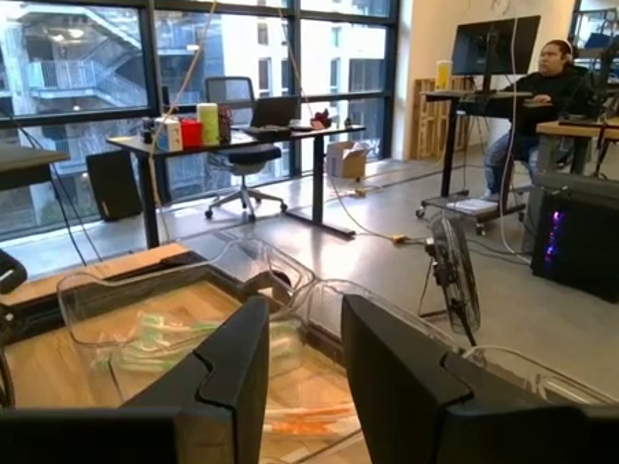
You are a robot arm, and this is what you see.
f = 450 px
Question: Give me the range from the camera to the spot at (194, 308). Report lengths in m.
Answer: 0.622

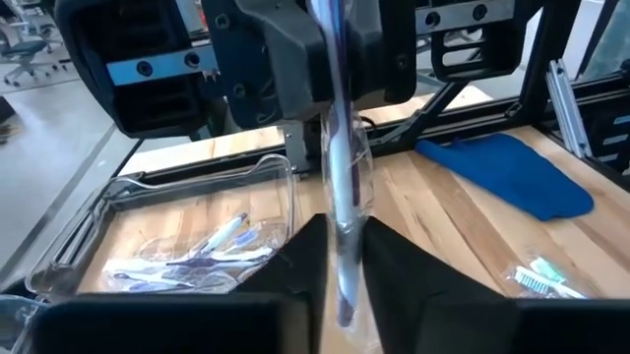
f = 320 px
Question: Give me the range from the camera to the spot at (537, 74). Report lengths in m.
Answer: 0.494

